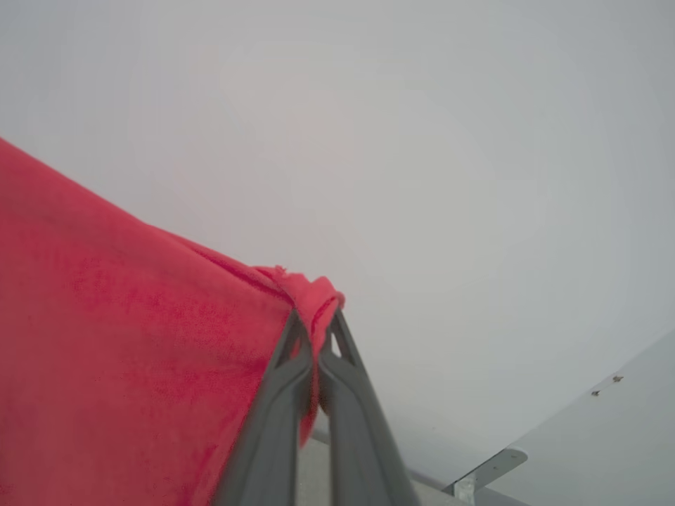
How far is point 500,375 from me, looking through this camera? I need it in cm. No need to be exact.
48cm
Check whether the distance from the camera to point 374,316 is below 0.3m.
no
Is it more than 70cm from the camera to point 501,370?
no
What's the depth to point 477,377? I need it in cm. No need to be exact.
49cm
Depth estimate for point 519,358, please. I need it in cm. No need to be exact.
46cm
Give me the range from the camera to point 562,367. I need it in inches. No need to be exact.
18in
